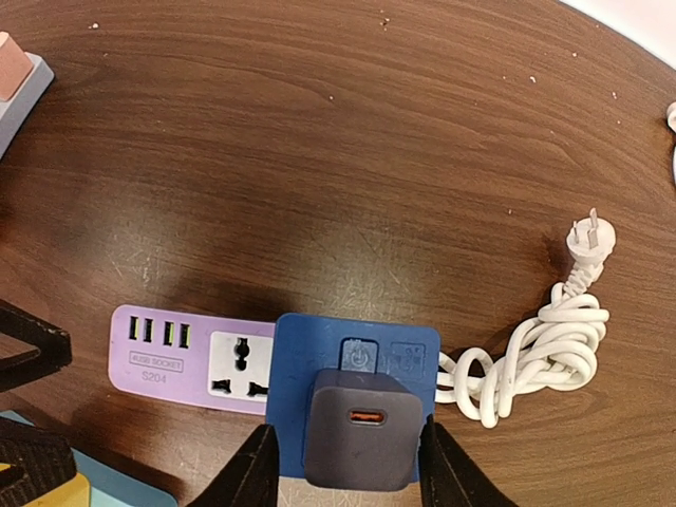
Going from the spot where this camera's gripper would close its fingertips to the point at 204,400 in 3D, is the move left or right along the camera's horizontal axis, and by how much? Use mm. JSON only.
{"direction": "left", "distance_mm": 73}

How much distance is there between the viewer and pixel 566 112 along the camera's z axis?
0.257 meters

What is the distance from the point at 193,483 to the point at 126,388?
79mm

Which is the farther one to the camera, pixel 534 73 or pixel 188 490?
pixel 534 73

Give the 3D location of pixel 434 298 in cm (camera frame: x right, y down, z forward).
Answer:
(5.7, 2.9, 21.7)

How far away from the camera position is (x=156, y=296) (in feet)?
0.665

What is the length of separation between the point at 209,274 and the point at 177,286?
0.88 inches

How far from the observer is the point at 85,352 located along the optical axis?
190 mm

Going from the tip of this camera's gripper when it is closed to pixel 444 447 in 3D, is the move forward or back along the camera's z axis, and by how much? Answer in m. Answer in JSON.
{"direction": "back", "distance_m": 0.017}

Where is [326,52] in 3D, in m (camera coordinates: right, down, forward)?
(-0.012, -0.153, 0.246)

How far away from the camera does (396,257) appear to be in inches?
8.65

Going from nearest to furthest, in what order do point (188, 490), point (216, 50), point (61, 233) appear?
point (188, 490) < point (61, 233) < point (216, 50)

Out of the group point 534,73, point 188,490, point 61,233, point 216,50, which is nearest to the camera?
point 188,490

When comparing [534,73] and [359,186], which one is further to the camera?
[534,73]

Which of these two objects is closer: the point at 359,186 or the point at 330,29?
the point at 359,186

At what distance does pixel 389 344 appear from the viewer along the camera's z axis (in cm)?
11.9

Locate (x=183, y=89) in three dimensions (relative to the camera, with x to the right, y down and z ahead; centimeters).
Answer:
(-12.0, -12.2, 23.2)

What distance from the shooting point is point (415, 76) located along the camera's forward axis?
0.248 metres

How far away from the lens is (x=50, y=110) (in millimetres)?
221

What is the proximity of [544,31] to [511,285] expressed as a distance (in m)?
0.271

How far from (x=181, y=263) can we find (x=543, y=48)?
1.199 ft

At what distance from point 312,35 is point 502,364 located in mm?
271

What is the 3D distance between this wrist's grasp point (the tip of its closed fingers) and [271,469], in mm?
23

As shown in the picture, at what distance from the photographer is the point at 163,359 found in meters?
0.167

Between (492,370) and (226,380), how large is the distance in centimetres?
14.5

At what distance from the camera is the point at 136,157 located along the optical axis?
21.9cm

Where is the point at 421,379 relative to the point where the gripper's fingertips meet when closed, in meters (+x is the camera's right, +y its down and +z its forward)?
(0.026, -0.010, 0.026)
